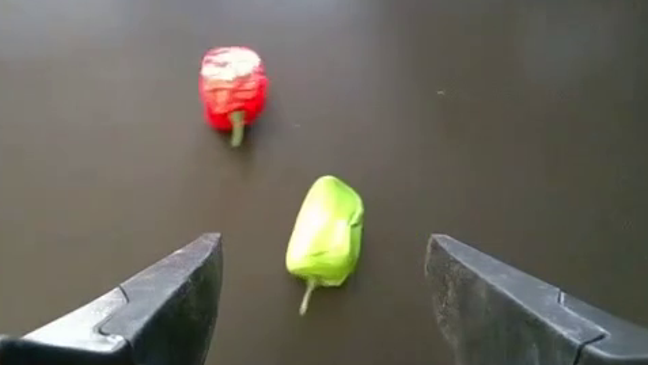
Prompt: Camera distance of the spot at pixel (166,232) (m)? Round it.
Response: 0.17

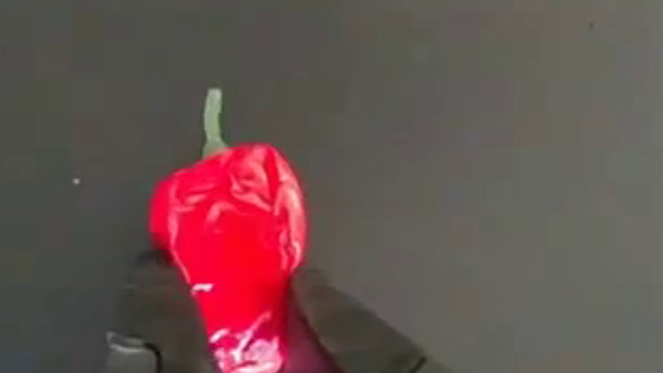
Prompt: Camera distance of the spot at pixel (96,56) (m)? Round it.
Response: 0.13

